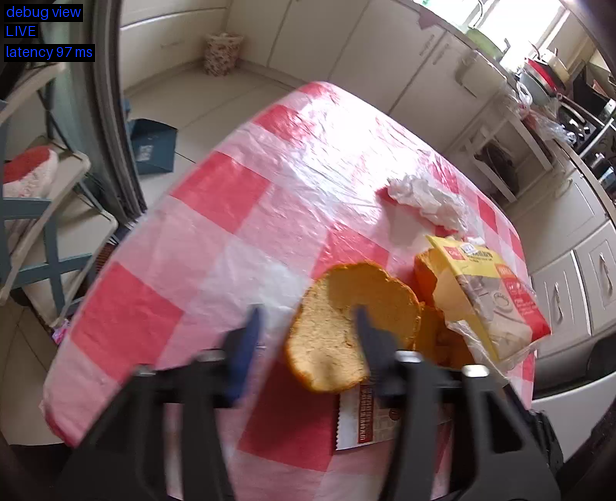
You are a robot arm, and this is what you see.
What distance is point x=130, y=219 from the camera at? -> 536 millimeters
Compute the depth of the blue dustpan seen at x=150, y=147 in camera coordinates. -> 651 millimeters
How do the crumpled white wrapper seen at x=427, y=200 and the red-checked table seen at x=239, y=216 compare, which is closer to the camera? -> The red-checked table
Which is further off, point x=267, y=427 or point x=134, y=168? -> Point x=134, y=168
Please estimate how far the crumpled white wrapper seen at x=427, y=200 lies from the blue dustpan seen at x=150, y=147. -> 865 millimeters
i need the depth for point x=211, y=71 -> 963 millimeters
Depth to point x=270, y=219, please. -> 162 millimeters
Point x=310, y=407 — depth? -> 113 millimeters
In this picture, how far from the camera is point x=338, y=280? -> 138 millimeters
